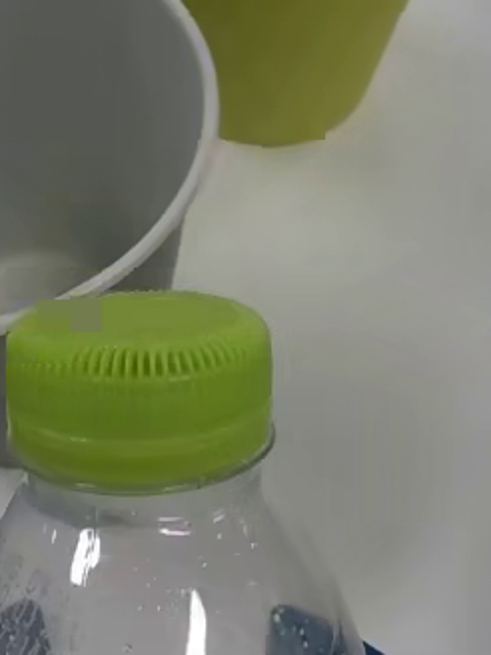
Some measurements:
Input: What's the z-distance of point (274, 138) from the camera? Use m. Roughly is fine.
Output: Depth: 0.59 meters.
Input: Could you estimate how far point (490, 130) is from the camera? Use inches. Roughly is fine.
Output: Approximately 24 inches.
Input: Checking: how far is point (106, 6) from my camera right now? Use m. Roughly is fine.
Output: That's 0.36 meters.
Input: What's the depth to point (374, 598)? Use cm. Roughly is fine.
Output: Depth: 45 centimeters.
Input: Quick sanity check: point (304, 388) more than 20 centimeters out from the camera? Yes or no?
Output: yes
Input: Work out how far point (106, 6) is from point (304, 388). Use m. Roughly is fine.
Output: Best guess: 0.26 meters.
